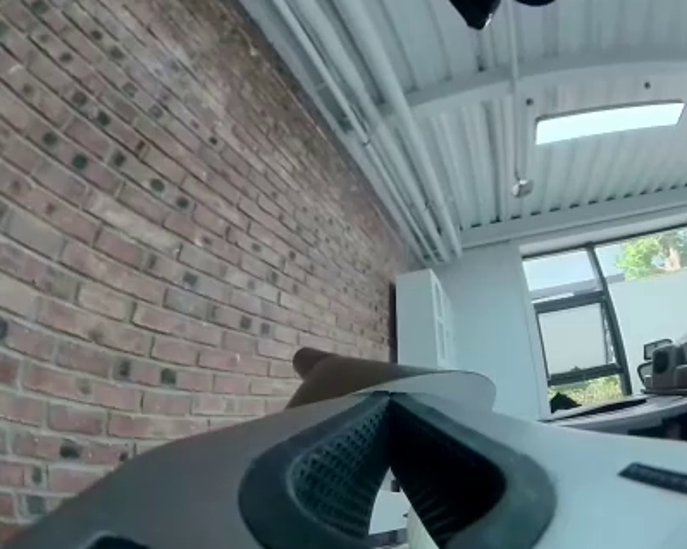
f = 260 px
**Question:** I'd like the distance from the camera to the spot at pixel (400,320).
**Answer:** Approximately 1652 mm.

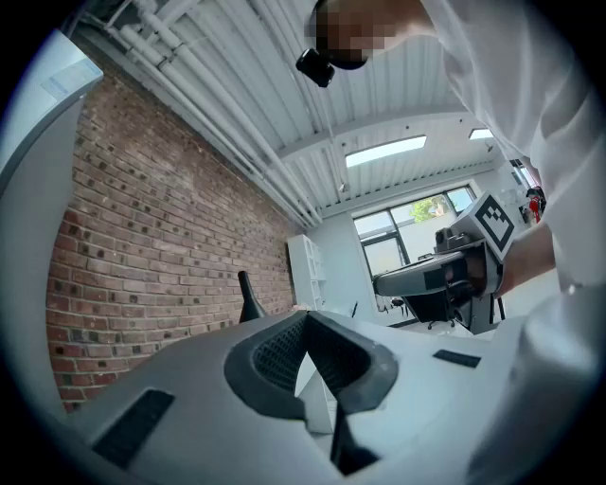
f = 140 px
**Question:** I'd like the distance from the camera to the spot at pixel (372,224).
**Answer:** Approximately 3203 mm.

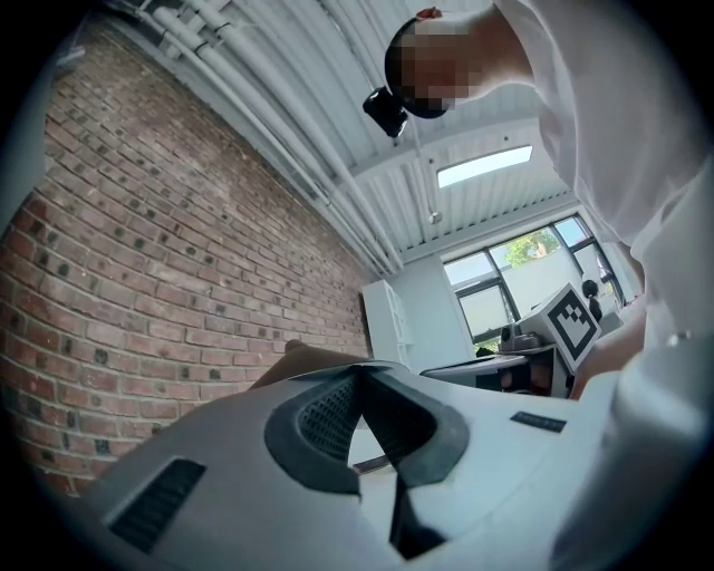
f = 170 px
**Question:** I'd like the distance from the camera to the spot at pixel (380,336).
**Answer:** Approximately 1536 mm.

